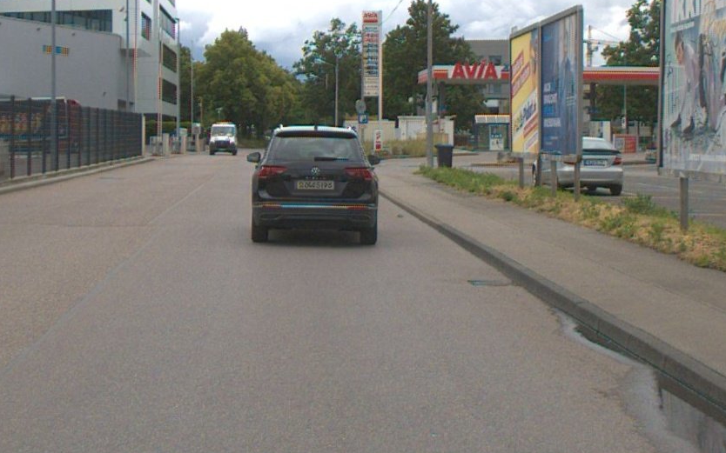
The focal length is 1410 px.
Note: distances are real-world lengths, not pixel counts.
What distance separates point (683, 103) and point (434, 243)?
13.1 ft

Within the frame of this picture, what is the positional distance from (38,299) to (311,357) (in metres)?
3.98

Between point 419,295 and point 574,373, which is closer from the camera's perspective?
point 574,373

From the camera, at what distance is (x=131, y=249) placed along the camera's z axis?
18392 millimetres

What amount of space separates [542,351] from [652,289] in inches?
129

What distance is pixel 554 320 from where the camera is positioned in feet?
40.0

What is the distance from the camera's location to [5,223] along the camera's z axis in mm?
23340

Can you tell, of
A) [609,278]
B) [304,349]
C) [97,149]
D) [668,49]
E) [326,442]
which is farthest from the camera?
[97,149]

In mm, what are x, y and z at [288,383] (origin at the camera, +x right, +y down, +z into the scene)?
(-459, 926, 8736)

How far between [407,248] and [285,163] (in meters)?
2.01

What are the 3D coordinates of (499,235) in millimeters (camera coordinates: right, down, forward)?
(1951, 118, 20330)

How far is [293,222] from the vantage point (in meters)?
18.9

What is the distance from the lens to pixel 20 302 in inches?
493

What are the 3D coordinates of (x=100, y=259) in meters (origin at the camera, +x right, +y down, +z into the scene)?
(-3.16, 0.38, 16.89)

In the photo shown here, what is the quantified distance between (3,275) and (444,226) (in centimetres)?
988

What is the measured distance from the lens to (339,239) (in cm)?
2055

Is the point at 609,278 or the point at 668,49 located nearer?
the point at 609,278

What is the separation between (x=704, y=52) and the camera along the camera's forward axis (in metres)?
18.6

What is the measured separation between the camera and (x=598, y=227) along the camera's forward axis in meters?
21.6

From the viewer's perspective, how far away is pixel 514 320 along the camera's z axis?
12153 mm

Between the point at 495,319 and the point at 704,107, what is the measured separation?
7.58 metres

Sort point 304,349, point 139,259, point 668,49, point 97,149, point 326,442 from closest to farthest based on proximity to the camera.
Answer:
1. point 326,442
2. point 304,349
3. point 139,259
4. point 668,49
5. point 97,149

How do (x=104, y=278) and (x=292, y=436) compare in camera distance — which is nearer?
(x=292, y=436)
